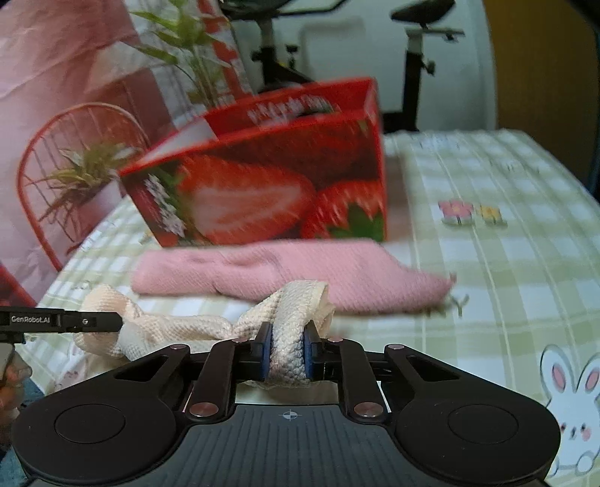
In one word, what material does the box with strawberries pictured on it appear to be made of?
Cardboard

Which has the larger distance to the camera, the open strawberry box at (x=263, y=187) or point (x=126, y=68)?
point (x=126, y=68)

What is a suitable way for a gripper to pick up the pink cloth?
Pinch a raised fold gently

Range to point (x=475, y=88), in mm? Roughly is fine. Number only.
808

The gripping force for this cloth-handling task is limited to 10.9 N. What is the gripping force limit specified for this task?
10.9 N

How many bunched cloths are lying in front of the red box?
Two cloths

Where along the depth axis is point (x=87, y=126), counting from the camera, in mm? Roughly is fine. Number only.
526

